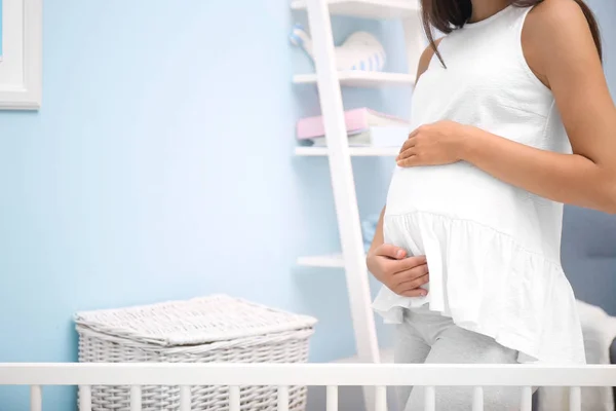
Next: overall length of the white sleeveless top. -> Around 58 cm
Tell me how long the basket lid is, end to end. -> Around 59 cm
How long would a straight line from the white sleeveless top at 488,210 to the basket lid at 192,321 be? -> Around 113 cm
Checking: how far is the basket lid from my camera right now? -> Around 285 cm
